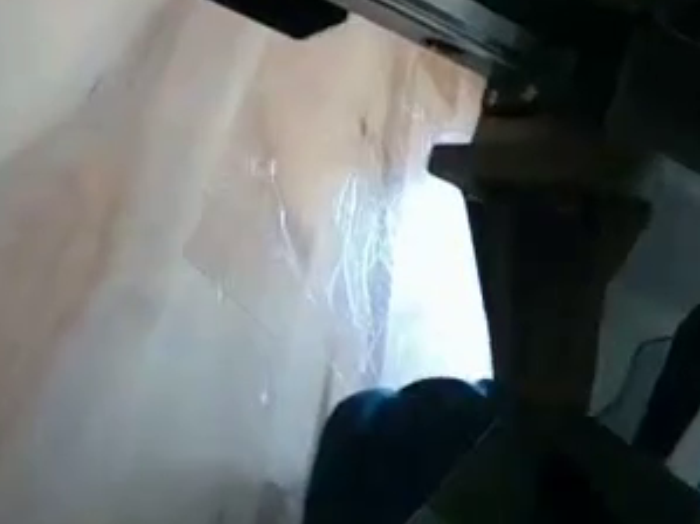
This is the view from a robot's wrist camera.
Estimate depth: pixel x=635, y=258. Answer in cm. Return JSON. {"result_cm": 9.5}
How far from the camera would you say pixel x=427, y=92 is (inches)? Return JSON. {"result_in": 15.8}
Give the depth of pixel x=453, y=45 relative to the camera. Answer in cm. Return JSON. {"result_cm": 10.5}
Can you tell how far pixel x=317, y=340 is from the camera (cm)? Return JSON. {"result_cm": 23.4}
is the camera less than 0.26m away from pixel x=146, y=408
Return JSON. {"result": true}
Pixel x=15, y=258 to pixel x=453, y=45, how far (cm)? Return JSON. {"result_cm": 9.8}
